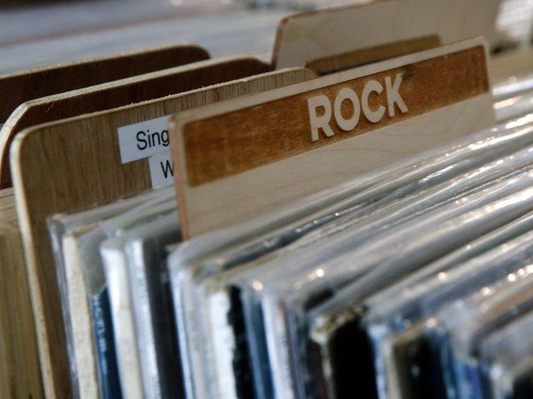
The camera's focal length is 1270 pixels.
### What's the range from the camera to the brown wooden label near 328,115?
23.4 inches

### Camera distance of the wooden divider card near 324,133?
23.5 inches

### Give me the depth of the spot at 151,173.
23.8 inches

